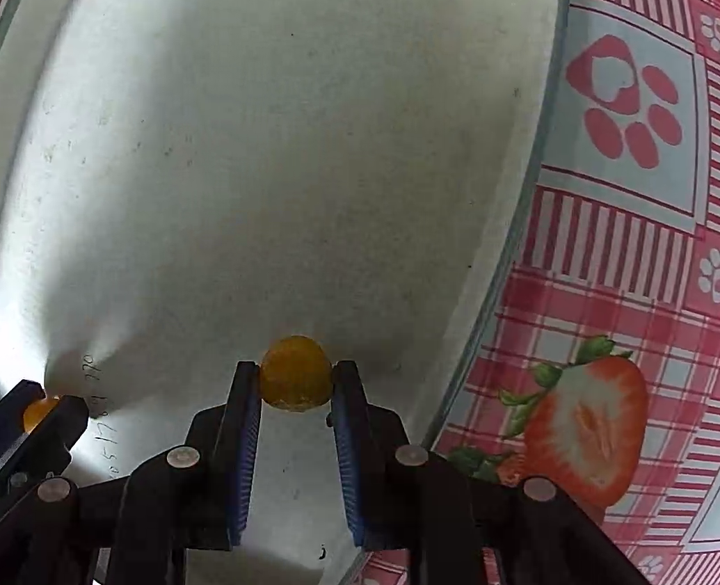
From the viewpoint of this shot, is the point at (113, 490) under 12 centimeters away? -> Yes
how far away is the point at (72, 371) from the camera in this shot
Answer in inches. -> 5.9 inches
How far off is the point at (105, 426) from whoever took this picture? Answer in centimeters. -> 15.0 centimeters
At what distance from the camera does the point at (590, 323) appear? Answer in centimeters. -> 12.3 centimeters
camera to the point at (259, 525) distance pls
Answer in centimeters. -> 14.6 centimeters
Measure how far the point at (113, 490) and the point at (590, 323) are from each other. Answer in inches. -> 5.3 inches
